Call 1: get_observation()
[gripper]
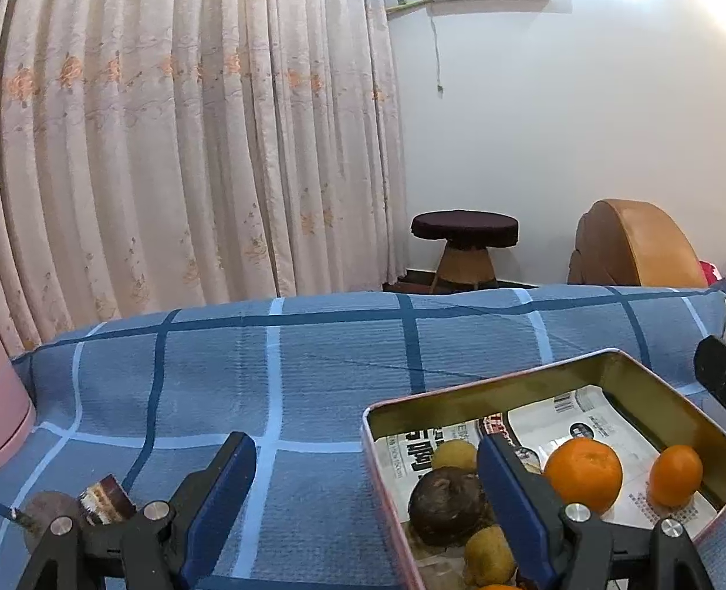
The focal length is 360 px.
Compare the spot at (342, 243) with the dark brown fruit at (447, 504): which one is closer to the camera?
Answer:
dark brown fruit at (447, 504)
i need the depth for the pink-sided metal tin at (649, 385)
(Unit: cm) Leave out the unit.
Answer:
18.7
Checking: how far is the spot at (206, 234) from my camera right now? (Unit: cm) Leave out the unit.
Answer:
117.3
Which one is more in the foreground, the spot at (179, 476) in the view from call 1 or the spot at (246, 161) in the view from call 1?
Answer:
spot at (179, 476) in the view from call 1
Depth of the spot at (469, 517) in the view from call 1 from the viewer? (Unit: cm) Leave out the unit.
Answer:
13.9
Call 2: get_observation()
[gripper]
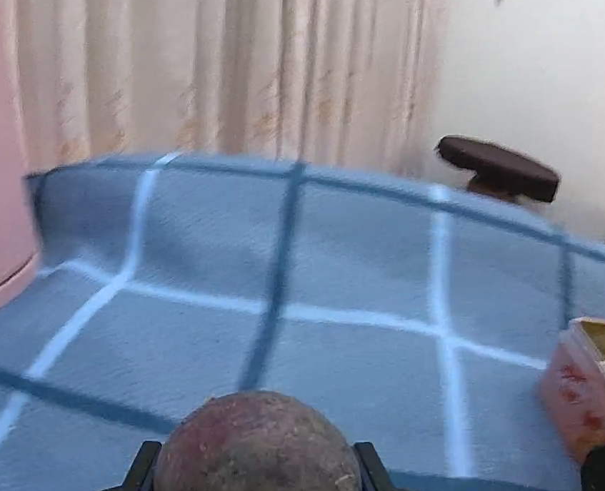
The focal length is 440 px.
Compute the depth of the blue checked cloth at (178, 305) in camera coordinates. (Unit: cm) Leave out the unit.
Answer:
25.8
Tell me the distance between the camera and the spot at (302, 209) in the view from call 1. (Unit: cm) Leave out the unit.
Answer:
162.3
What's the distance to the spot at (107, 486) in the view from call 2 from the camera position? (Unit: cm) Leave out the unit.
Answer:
13.9
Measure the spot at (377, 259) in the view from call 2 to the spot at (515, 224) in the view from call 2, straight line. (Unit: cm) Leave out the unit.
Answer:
11.6
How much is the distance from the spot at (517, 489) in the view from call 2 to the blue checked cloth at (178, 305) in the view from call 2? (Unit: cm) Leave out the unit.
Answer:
21.3
